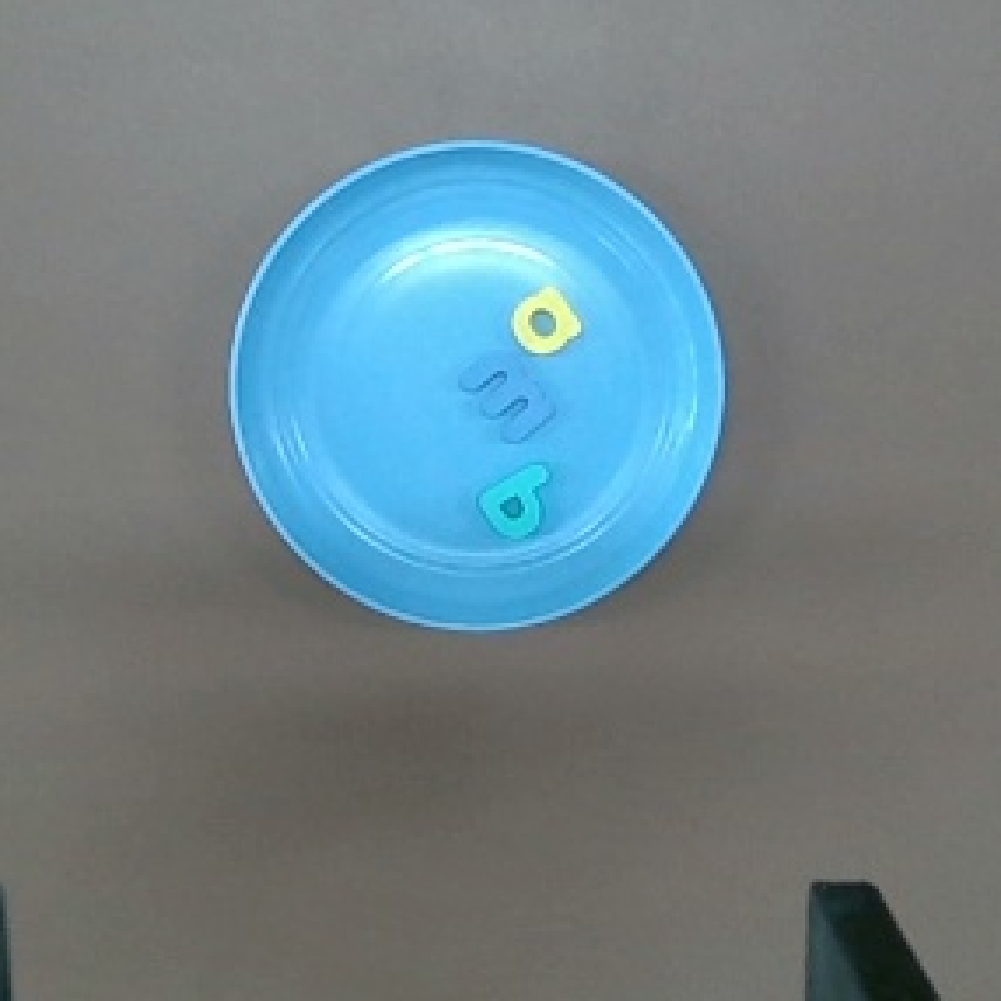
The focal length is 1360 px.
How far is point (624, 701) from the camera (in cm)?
58.2
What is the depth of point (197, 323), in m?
0.563
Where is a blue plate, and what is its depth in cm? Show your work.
Location: (474, 358)
Edges: (232, 386), (722, 386)
Apparent size = 722 - 232 = 490 px
Actual size: about 19.6 cm
Depth = focal length * actual size / apparent size = 1360 * 19.6 / 490 = 54.4 cm
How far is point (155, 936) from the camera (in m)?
0.592
